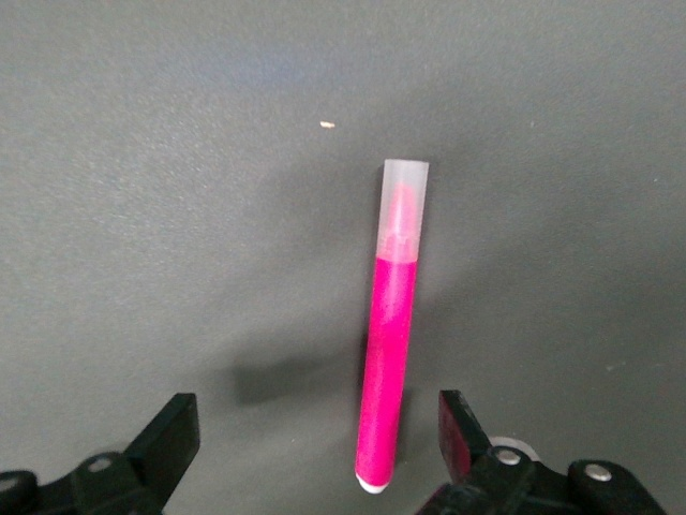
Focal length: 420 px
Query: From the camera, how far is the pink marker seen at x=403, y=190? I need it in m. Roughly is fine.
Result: 0.15 m
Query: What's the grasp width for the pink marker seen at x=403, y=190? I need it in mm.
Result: 15 mm
